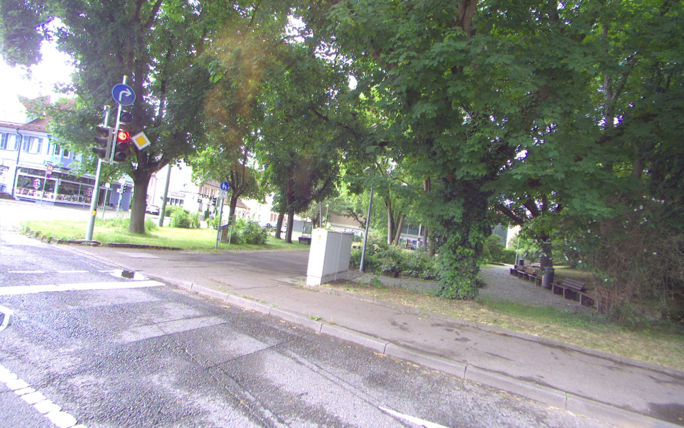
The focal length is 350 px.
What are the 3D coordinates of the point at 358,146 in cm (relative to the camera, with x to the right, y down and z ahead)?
(43, -210, 992)

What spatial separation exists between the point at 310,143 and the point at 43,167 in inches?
1492

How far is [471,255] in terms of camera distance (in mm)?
8395

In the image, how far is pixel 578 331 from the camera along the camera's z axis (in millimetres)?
6774

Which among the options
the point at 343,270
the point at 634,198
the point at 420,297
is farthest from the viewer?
the point at 343,270

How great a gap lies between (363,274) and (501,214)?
23.1 m

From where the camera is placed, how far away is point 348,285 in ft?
29.0

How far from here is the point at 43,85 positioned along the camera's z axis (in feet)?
46.6

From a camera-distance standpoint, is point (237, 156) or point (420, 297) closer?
point (420, 297)

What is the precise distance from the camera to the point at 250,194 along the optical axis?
32.3 meters

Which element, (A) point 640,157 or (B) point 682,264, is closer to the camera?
(B) point 682,264

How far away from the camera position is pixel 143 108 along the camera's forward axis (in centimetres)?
1444

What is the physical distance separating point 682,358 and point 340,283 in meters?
6.58

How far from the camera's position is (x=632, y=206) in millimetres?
7741

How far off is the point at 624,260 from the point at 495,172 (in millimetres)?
3129

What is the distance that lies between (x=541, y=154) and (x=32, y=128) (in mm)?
47799

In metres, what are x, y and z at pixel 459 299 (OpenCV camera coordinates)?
(2.78, 1.75, 8.45)

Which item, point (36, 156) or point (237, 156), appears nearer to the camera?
point (237, 156)

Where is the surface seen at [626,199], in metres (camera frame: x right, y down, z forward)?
(6.56, -0.54, 8.15)

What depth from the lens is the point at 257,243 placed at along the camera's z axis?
21.9m

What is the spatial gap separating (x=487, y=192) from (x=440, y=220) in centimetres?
172

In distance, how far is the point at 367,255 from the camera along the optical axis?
592 inches

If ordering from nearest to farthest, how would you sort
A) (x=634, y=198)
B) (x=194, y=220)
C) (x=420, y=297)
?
(x=634, y=198) < (x=420, y=297) < (x=194, y=220)
